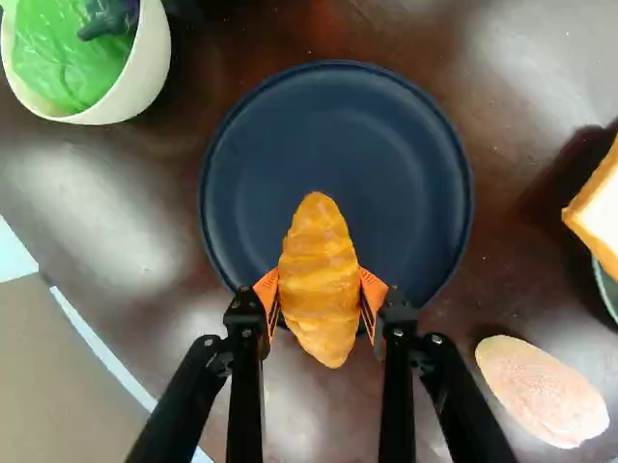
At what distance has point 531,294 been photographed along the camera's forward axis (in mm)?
215

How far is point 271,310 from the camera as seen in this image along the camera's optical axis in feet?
0.508

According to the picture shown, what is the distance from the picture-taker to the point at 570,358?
21.4cm

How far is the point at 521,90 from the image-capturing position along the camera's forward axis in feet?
0.639

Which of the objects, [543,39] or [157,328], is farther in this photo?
[157,328]

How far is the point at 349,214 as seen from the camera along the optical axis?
0.226 m

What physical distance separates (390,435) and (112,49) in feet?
1.004

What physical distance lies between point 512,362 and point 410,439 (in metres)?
0.171

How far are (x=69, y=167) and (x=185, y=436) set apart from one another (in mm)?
346

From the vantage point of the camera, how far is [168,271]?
26.7cm

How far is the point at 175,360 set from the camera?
280 mm

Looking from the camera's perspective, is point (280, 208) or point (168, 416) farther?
point (280, 208)

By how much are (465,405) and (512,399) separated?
0.502 feet

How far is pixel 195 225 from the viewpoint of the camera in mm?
255

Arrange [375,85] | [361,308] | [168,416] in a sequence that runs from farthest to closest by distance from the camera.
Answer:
[375,85], [361,308], [168,416]

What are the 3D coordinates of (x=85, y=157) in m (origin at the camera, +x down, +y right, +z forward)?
(-0.098, -0.273, 0.262)

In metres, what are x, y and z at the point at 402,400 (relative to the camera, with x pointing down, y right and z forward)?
(0.065, 0.034, 0.092)
